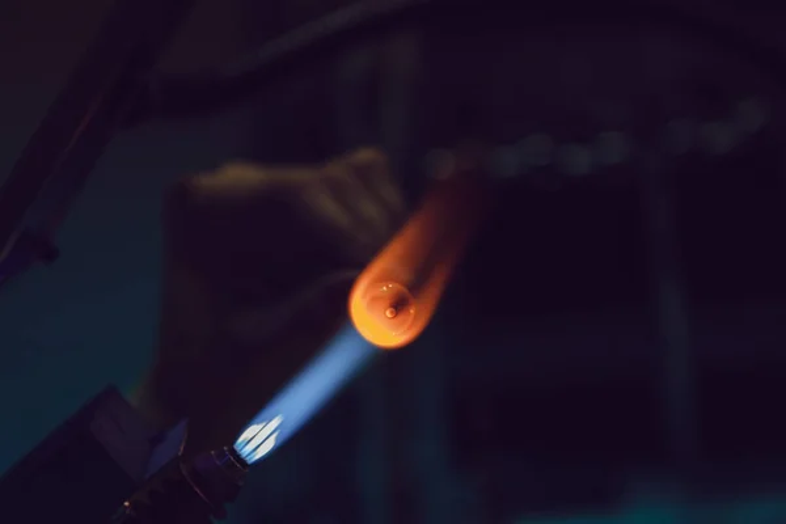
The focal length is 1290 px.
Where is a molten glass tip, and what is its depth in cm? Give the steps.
Position in the image: (384, 313)
Edge pixels: (366, 287), (405, 343)
Apparent size = sqrt((405 - 366)**2 + (343 - 287)**2) = 68 px
Real size ~ 2.5 cm
Distance from the camera = focal length * real size / apparent size = 1290 * 2.5 / 68 = 47.4 cm
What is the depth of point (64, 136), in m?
0.45
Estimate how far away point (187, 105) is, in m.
0.51
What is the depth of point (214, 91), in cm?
51.7
